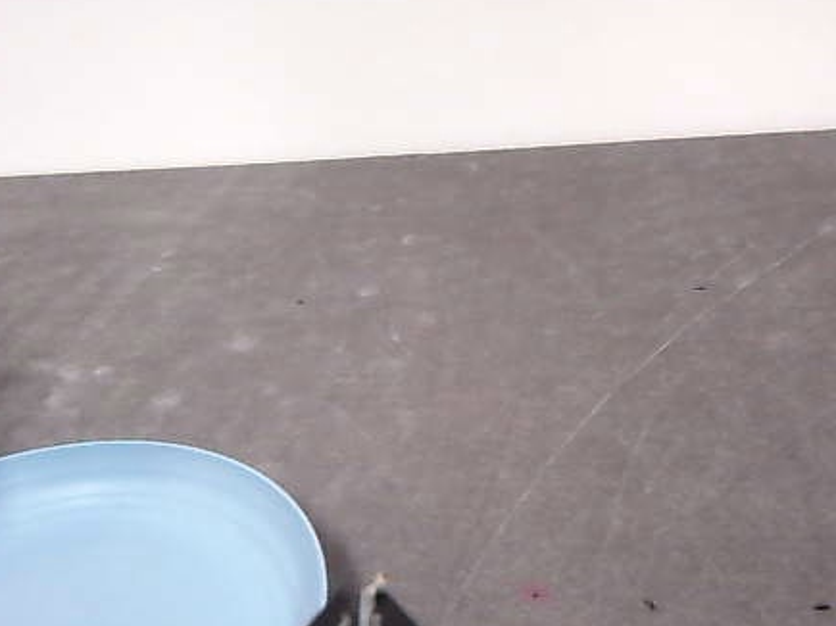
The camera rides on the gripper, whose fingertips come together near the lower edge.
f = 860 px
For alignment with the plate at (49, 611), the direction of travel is left.
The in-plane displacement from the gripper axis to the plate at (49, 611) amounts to 111 millimeters to the left and 95 millimeters down.
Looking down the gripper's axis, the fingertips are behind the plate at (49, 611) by 152 millimeters.
